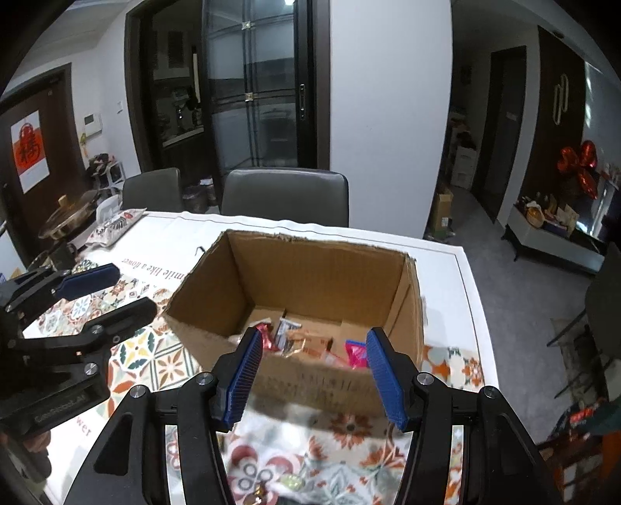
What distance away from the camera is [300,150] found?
4.307ft

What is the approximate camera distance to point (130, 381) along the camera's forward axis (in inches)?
10.13

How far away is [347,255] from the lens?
0.269 m

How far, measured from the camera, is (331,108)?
105.3cm

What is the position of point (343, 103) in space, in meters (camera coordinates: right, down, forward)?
(0.157, -0.742, 1.020)

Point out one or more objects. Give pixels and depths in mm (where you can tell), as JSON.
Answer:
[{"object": "open cardboard box", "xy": [311, 272], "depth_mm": 299}, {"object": "red packet", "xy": [265, 339]}]

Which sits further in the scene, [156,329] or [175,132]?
[175,132]

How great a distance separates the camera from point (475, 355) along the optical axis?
28.9cm

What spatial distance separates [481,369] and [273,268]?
1.154 ft

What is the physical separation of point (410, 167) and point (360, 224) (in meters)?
0.464

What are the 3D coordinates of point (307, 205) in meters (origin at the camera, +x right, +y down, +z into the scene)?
(-0.008, -0.123, 0.622)

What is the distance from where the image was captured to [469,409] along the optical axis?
0.057m

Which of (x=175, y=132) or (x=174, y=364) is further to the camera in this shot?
(x=175, y=132)

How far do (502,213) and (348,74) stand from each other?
211.3 centimetres

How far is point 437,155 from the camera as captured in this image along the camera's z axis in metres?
1.044

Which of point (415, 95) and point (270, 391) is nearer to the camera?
point (270, 391)

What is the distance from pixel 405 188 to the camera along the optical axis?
1210mm

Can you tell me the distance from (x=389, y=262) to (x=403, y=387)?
20.0 cm
